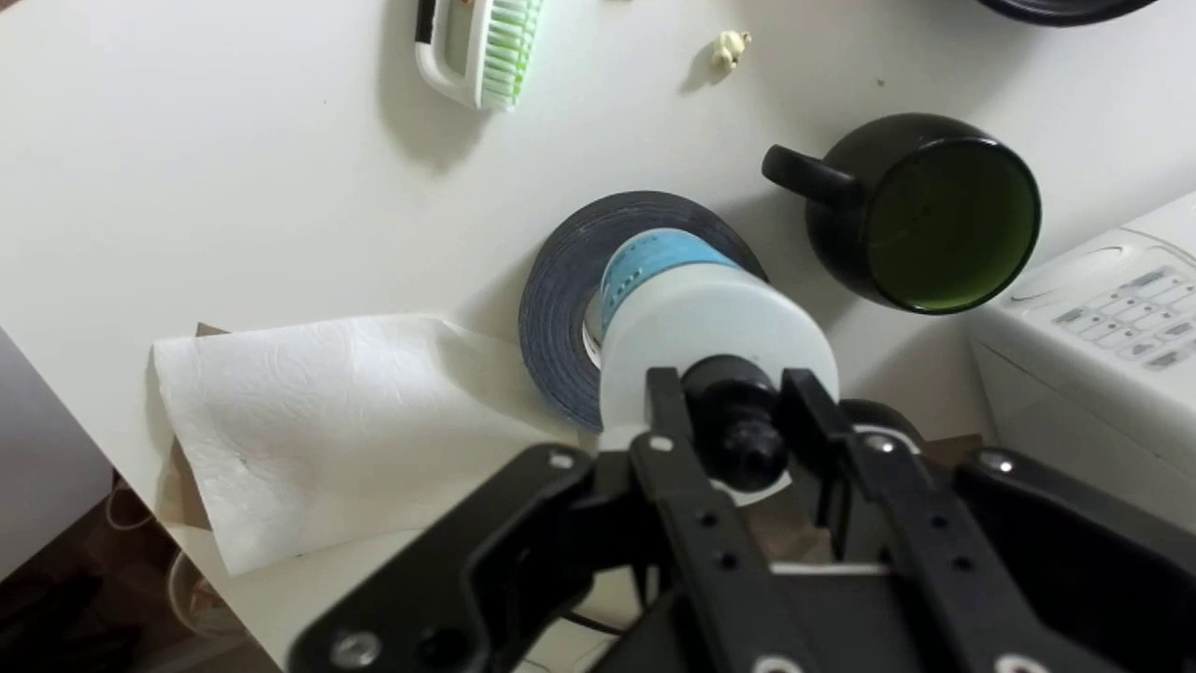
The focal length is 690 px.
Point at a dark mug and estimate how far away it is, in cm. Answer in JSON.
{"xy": [933, 215], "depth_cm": 41.5}
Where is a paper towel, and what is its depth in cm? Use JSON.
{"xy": [347, 421], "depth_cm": 46.0}
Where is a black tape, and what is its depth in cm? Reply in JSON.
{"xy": [559, 322], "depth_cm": 41.5}
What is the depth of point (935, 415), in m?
0.49
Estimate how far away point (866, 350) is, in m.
0.47
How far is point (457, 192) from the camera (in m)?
0.44
